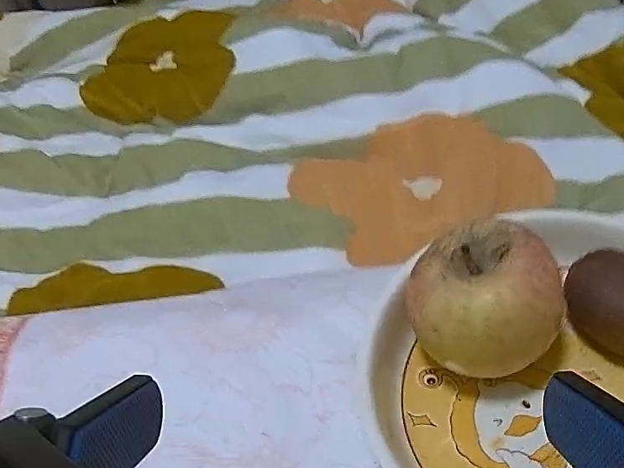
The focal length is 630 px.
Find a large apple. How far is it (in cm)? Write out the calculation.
Pixel: (485, 286)
Edges: (465, 225), (505, 376)
Size in pixels = √((505 − 465)² + (376 − 225)²) = 156 px
Real size ≈ 7.0 cm
Distance from the camera = focal length × real size / size in pixels = 630 × 7.0 / 156 = 28.3 cm
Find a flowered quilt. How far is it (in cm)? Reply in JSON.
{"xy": [191, 139], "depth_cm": 78.9}
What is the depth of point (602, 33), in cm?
87.2
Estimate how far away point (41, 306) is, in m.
0.61
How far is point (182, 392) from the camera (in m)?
0.31
